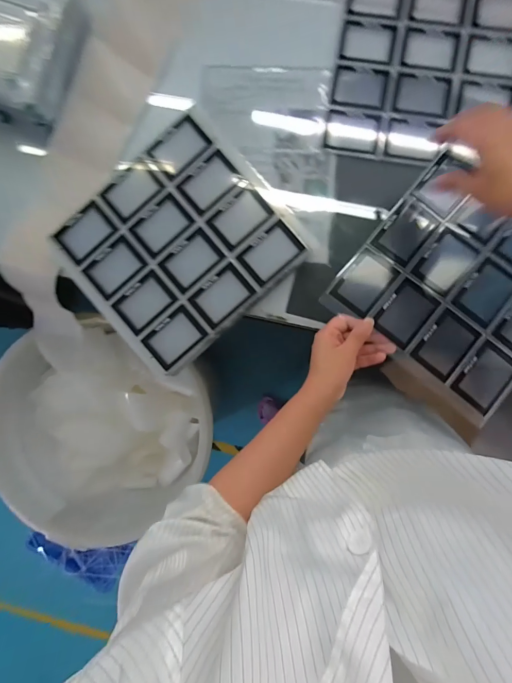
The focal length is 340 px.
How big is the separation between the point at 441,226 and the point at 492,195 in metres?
0.132

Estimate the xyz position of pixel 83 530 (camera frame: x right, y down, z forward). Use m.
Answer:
(-0.448, 0.488, 0.883)

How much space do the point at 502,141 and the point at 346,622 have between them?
0.416m

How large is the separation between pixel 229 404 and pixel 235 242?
0.917 metres

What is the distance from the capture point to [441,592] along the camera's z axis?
0.618 ft

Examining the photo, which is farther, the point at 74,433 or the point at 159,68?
the point at 74,433

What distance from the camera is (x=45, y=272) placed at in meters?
0.594

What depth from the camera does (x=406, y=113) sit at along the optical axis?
501mm

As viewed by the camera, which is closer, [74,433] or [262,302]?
[262,302]

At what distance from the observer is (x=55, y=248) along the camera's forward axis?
1.635 ft

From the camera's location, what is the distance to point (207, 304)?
1.607 feet

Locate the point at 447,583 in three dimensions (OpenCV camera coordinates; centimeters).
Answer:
(10.8, 13.6, 19.0)

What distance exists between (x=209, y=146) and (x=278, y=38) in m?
0.242

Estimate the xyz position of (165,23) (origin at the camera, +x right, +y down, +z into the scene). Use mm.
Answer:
(-139, -487, 509)

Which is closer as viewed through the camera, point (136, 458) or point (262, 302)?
point (262, 302)

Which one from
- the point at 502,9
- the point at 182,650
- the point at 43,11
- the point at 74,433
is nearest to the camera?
the point at 182,650

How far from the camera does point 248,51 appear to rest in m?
0.547

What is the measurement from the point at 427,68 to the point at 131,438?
39.84 inches

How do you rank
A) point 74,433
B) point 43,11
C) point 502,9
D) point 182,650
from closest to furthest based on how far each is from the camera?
1. point 182,650
2. point 43,11
3. point 502,9
4. point 74,433

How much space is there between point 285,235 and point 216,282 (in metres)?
0.119

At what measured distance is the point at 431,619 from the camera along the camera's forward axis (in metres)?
0.179

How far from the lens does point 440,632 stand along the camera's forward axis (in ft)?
0.568

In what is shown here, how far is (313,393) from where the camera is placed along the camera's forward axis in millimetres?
423
